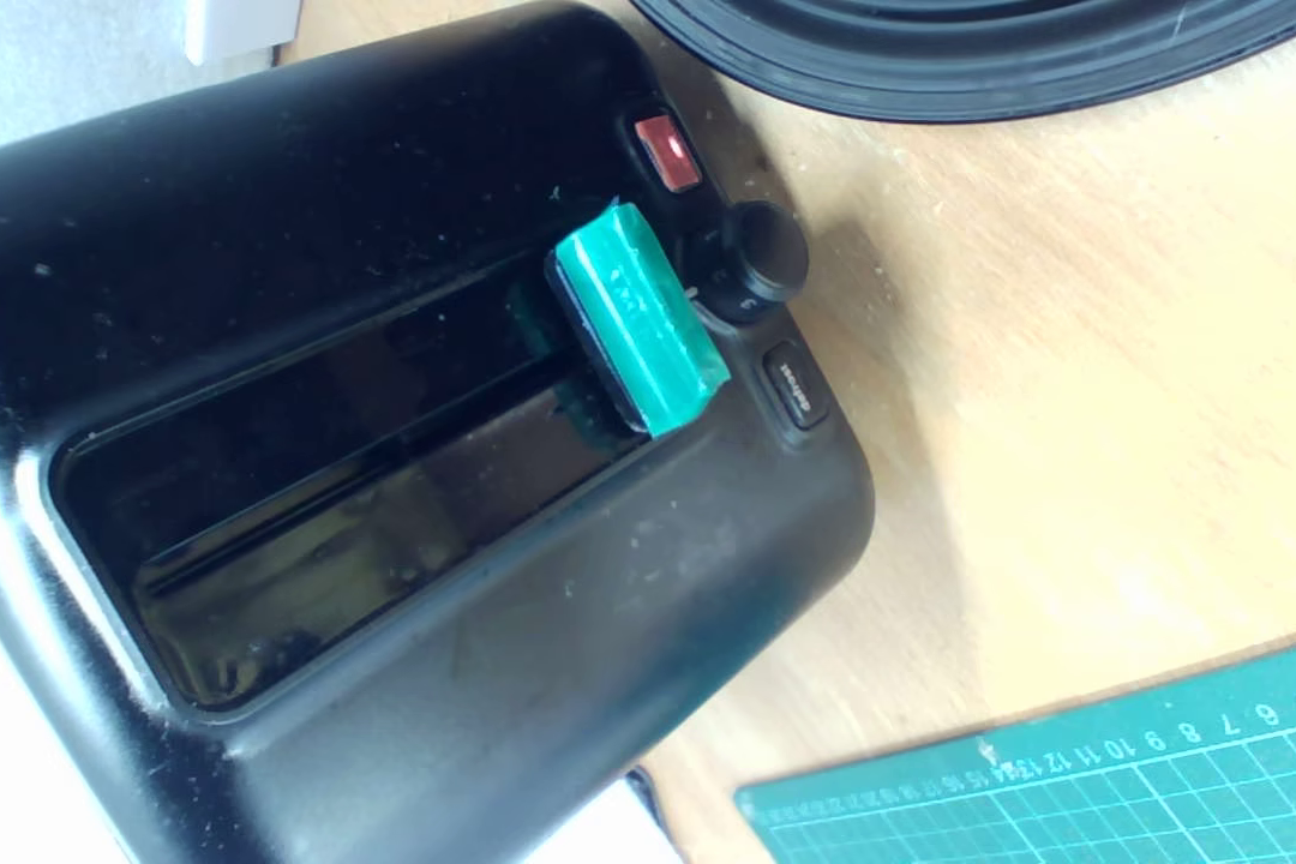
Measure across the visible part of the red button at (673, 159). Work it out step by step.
True span ≈ 2.5 cm
Edge pixels: (650, 117), (688, 187)
Span in pixels = √((688 − 650)² + (187 − 117)²) = 80 px
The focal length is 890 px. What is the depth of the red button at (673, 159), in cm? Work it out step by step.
Depth = focal length × true span ÷ span in pixels = 890 × 2.5 ÷ 80 = 27.8 cm
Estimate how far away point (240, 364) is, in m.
0.197
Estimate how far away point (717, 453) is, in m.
0.263
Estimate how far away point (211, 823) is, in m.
0.179
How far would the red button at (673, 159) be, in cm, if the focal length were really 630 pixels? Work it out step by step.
Depth = focal length × true span ÷ span in pixels = 630 × 2.5 ÷ 80 = 19.7 cm
